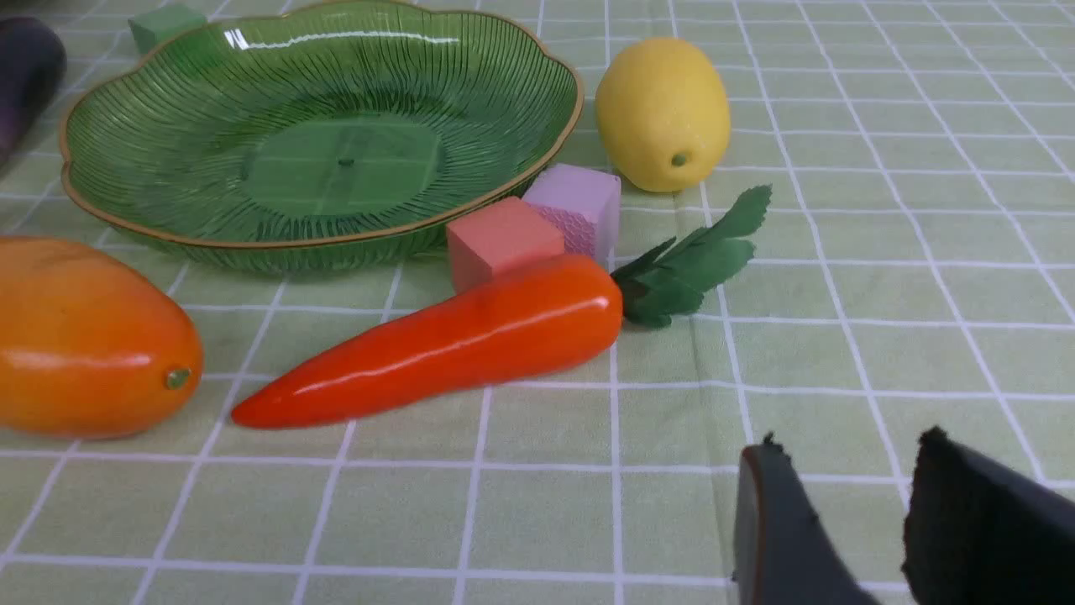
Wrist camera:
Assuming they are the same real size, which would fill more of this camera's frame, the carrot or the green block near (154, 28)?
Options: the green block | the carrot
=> the carrot
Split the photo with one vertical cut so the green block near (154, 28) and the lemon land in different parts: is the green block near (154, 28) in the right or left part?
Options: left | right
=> left
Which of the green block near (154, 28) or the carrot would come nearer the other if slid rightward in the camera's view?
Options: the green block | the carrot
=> the green block
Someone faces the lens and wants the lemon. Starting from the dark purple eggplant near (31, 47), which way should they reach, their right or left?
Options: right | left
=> left
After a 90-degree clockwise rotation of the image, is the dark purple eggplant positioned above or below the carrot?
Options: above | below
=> above
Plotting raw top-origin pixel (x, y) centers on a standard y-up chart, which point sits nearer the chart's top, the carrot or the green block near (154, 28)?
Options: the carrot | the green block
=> the carrot
